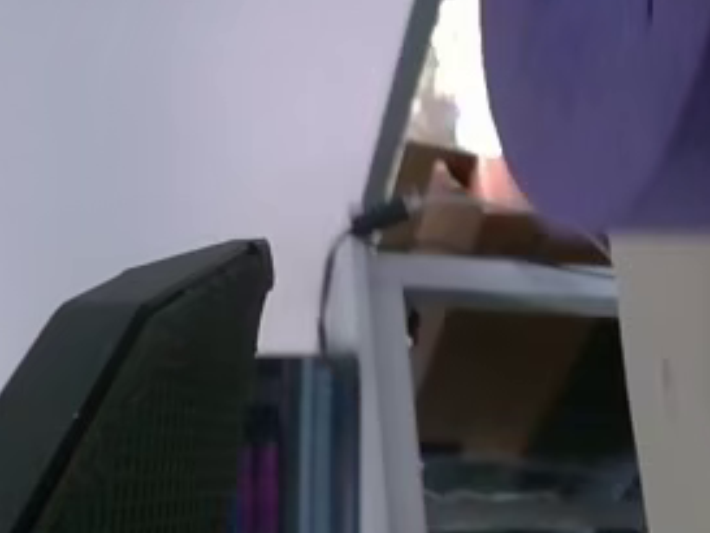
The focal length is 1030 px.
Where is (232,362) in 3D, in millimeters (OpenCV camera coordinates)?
(-11, 9, 96)

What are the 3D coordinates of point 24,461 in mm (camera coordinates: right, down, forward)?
(-20, 12, 68)

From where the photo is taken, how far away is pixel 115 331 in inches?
3.07

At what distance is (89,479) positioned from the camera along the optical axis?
2.73 inches

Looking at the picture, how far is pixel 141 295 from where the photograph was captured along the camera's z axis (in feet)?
0.274

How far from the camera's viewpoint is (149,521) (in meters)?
0.077

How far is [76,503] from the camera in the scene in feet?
0.222

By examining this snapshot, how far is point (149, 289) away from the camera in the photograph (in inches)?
3.37

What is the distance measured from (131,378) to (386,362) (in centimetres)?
91.4

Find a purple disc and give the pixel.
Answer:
(698, 37)

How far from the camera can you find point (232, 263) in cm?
9.8

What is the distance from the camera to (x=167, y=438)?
0.080 meters
